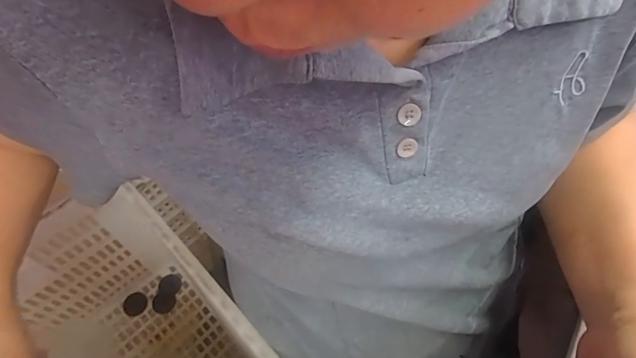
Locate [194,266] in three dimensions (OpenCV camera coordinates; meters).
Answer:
(-0.152, 0.108, 0.449)

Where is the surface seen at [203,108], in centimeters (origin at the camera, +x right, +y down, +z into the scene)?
(-5.3, -3.3, 16.8)

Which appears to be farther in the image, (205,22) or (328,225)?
(328,225)

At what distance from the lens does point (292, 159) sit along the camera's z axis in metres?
0.205

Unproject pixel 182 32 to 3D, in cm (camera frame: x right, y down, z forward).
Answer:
(-5.8, -6.2, 15.4)

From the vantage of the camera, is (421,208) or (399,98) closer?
(399,98)

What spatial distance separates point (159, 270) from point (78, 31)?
656 mm

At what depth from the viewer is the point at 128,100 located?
17.8 cm

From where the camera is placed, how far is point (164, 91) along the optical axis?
0.571ft

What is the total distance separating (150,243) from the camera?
651mm

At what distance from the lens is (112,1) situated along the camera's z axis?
0.151 meters

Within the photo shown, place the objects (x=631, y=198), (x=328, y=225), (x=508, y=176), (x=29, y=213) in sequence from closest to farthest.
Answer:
(x=328, y=225)
(x=508, y=176)
(x=631, y=198)
(x=29, y=213)

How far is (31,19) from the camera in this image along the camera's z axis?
0.498ft

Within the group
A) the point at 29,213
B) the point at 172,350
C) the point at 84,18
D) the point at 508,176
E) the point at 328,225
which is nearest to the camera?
the point at 84,18

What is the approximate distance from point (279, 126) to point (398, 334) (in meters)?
0.244

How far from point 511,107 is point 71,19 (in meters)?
0.231

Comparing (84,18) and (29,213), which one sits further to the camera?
(29,213)

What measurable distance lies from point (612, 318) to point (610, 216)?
8.3 cm

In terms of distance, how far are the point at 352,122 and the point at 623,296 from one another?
0.211 meters

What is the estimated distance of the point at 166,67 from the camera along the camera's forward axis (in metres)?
0.167

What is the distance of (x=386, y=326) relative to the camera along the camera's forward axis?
1.116 feet

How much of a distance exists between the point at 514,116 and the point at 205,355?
648mm

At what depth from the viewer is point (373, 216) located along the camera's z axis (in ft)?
0.720
